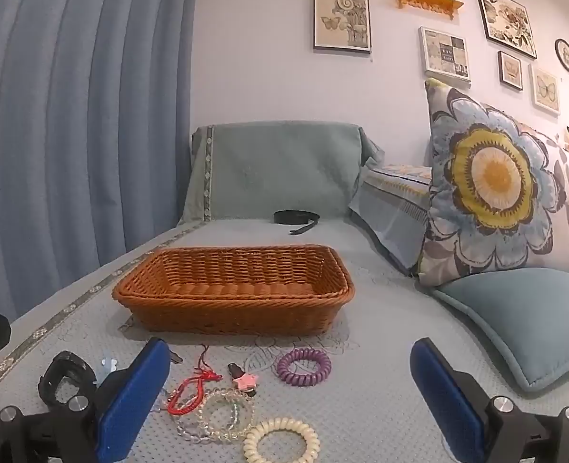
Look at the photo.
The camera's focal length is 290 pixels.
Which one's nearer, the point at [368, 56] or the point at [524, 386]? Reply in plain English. In the comparison between the point at [368, 56] and the point at [524, 386], the closer to the camera is the point at [524, 386].
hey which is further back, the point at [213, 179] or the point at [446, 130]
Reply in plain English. Checking the point at [213, 179] against the point at [446, 130], the farther from the camera turns out to be the point at [213, 179].
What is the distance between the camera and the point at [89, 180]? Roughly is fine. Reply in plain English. The camera sees the point at [89, 180] at a depth of 74 cm.
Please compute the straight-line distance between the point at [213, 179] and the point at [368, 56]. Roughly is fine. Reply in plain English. A string stretched from the point at [213, 179] to the point at [368, 56] would measure 102 cm.
